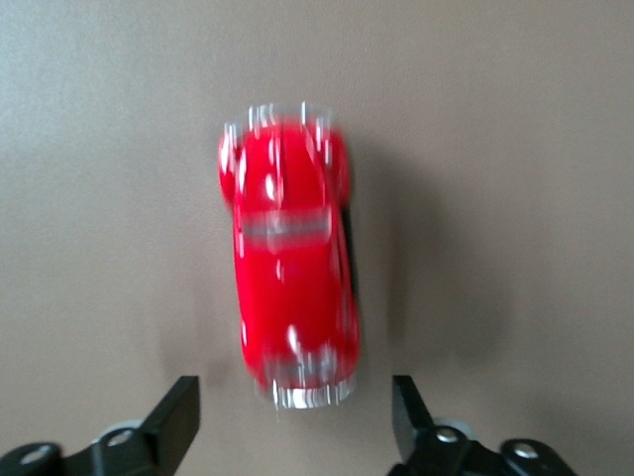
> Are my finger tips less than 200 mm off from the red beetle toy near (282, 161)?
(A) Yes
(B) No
A
